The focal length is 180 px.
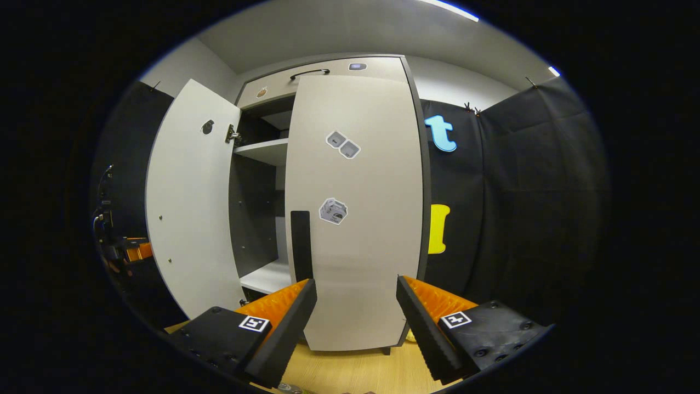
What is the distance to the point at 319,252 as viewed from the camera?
0.31 metres

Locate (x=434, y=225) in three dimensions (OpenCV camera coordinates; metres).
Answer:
(0.479, 0.183, 0.903)

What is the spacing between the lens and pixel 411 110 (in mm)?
315

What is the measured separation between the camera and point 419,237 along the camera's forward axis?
0.994 feet

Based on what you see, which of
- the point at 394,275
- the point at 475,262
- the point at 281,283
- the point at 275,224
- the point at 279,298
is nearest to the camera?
the point at 279,298

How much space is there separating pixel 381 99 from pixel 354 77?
10.0 cm

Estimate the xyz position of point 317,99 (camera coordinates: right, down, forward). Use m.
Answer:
(-0.070, -0.239, 0.320)

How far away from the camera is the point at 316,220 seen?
30.8cm

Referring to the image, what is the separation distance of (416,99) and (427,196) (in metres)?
0.25

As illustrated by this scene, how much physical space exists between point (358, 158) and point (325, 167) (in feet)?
0.20

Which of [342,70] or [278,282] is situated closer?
[342,70]

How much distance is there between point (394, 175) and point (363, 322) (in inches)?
14.52

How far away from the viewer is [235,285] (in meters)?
0.36

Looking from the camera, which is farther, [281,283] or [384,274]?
[281,283]

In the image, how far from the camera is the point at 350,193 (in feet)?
1.01

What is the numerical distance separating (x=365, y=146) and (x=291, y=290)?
0.931 ft

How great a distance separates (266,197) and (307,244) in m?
0.41

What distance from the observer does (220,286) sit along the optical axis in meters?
0.30

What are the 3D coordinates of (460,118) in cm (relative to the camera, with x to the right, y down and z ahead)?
(76.0, -62.5, 92.8)

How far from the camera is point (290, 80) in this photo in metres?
0.37

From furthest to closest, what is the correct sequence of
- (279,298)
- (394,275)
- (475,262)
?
1. (475,262)
2. (394,275)
3. (279,298)

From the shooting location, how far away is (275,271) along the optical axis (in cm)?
52.7

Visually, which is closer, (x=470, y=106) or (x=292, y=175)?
(x=292, y=175)
